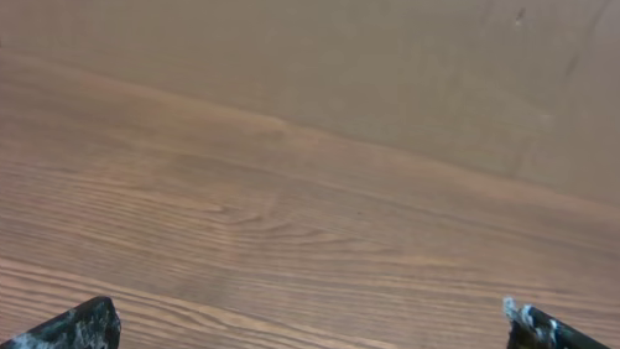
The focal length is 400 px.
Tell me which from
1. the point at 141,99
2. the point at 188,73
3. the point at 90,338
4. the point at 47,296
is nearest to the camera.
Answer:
the point at 90,338

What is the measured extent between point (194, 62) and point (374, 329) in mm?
461

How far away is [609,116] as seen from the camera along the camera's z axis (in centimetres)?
57.8

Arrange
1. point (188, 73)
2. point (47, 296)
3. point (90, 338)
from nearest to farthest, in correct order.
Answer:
point (90, 338) → point (47, 296) → point (188, 73)

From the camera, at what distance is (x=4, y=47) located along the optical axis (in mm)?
615

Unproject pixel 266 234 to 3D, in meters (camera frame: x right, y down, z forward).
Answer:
(-0.041, 0.057, 0.381)

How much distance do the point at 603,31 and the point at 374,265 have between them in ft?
1.504

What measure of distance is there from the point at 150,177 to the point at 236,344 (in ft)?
0.703

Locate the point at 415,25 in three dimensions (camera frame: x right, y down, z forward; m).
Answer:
(0.144, -0.203, 0.546)

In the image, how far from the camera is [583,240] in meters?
0.509

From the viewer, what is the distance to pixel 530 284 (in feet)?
1.330

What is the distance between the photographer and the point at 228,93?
0.615 metres

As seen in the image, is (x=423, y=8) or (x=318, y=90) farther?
(x=318, y=90)

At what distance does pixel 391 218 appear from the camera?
17.82 inches

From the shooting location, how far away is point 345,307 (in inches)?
12.77

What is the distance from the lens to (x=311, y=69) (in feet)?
1.928

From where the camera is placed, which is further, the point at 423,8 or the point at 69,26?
the point at 69,26

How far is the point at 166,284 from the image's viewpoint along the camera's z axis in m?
0.305

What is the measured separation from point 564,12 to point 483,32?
105 millimetres

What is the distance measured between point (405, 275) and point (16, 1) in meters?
0.647

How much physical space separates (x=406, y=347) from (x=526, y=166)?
444 mm

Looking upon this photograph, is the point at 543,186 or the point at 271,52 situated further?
the point at 543,186

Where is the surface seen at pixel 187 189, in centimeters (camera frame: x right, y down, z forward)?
(-12.5, 1.6, 41.3)
